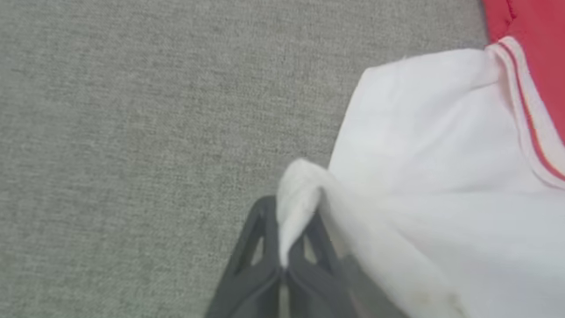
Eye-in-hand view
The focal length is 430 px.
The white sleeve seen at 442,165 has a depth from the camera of 151 millimeters.
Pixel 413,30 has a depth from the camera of 190 millimeters.
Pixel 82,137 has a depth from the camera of 149 millimeters.
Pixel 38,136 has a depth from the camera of 148 millimeters.
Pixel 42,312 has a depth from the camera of 123 millimeters.
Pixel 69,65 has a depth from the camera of 163 millimeters.
